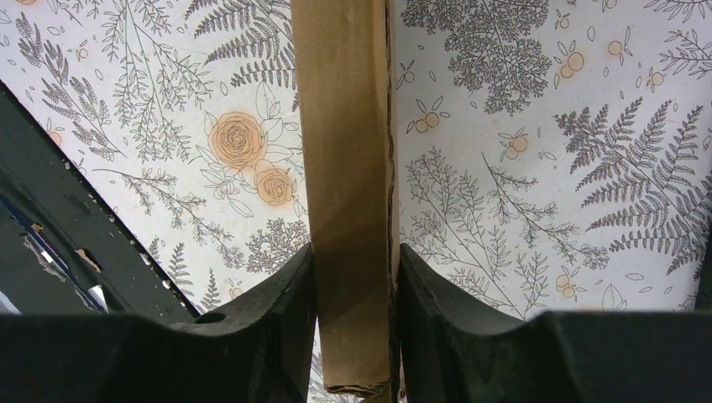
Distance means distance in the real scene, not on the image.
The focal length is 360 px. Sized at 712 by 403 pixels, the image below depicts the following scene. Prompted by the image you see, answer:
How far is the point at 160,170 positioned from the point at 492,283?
0.839ft

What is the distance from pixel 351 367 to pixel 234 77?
20.1 cm

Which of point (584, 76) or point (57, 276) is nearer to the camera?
point (584, 76)

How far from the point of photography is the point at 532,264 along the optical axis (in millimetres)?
260

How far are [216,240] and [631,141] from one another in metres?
0.297

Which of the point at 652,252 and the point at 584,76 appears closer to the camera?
the point at 584,76

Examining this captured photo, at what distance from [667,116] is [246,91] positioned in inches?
10.89

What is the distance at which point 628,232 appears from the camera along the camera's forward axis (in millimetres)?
249

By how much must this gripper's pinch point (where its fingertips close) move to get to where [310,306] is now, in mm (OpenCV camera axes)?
(-15, 14, -34)

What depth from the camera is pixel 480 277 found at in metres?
0.265

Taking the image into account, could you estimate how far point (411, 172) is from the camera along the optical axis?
9.88 inches

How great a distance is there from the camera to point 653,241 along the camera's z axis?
0.819 ft

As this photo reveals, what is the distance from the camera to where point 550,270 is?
0.852 ft

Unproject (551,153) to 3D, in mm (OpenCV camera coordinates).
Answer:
(128, -35, 241)

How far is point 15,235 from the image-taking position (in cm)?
27.9

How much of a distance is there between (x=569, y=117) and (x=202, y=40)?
0.813 feet

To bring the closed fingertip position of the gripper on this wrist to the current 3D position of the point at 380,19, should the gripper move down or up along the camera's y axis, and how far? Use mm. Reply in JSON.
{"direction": "up", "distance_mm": 73}

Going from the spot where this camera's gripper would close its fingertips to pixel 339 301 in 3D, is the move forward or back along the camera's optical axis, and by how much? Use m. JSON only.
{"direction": "back", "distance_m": 0.022}

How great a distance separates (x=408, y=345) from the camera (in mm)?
109

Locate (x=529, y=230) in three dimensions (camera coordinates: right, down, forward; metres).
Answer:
(0.119, 0.017, 0.254)

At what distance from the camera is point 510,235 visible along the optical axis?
25.6 cm

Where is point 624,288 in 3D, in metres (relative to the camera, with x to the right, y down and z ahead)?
(0.191, 0.060, 0.259)

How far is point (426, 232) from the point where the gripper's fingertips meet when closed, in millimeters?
121

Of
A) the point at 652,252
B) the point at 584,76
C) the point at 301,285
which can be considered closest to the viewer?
the point at 301,285

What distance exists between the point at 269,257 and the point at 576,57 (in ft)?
0.812

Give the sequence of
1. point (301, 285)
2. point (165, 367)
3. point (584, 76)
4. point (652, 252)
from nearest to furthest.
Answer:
1. point (165, 367)
2. point (301, 285)
3. point (584, 76)
4. point (652, 252)

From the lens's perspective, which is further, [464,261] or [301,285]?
[464,261]
